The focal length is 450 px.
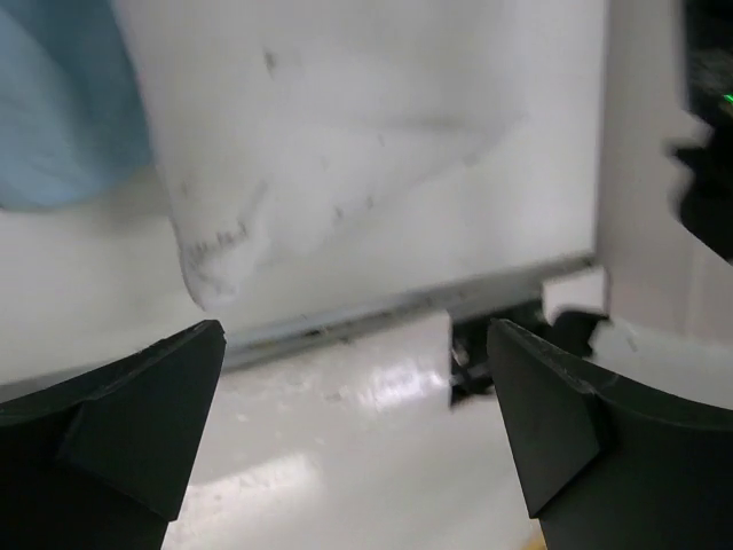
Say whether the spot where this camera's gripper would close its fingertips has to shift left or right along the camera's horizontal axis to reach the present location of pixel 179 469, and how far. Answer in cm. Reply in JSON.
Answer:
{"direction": "left", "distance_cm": 4.5}

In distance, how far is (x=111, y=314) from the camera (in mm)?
318

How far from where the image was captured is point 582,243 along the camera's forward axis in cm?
71.9

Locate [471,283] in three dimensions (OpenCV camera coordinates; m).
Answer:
(0.127, 0.003, 0.560)

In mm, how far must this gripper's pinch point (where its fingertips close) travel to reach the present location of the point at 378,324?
326

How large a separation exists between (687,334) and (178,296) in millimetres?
736

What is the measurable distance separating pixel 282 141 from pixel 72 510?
17.5cm

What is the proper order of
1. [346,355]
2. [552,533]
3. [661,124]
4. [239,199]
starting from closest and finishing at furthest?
[552,533], [239,199], [346,355], [661,124]

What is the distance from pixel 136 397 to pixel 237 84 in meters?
0.15

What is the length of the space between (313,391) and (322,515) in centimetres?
14.1

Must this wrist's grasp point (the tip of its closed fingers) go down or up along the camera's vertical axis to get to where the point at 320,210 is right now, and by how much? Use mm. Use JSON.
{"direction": "up", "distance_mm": 56}

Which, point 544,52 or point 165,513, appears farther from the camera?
point 544,52

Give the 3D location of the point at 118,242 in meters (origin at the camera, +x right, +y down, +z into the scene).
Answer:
(-0.178, -0.028, 0.314)

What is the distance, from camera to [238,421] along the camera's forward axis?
1.279 ft

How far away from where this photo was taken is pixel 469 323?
0.56 meters

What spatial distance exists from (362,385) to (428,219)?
19.4 centimetres

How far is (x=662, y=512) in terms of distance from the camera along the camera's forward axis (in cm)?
6.5

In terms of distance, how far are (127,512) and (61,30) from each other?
295 millimetres

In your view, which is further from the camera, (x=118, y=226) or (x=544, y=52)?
(x=544, y=52)

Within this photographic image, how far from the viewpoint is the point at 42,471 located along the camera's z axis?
2.75 inches

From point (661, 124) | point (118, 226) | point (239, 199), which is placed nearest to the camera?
point (239, 199)

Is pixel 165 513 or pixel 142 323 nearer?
pixel 165 513

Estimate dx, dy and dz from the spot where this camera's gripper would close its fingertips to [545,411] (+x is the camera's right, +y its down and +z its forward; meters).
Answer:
(0.046, 0.014, -0.047)

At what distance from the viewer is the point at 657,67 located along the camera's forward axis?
65.2 centimetres

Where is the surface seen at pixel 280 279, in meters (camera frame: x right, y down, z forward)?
(-0.079, -0.002, 0.396)

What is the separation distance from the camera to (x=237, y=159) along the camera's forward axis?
0.702ft

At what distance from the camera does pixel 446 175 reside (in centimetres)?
50.4
